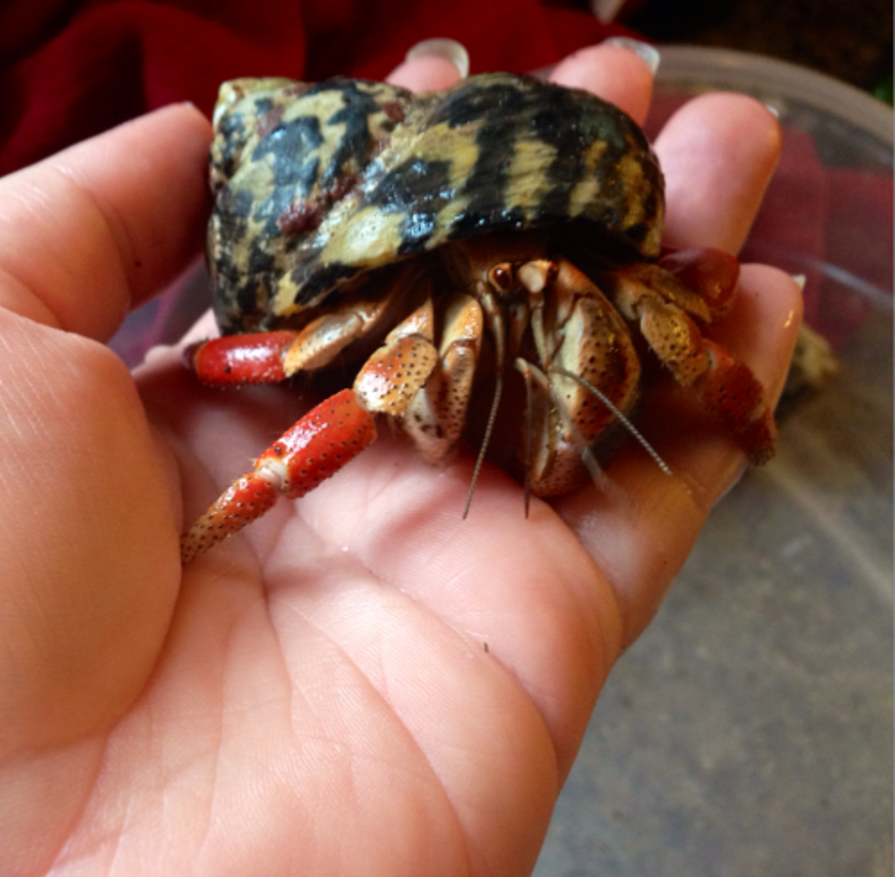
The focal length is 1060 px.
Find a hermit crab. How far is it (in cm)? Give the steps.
Pixel: (451, 278)
Endpoints: (210, 240), (752, 374)
Size in pixels = √((752 - 210)² + (374 - 240)²) = 558 px
Physical size ≈ 7.2 cm
Distance from the camera = focal length · physical size / size in pixels = 1060 · 7.2 / 558 = 13.7 cm
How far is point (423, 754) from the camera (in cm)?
11.7
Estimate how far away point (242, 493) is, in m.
0.13
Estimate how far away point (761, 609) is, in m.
0.20
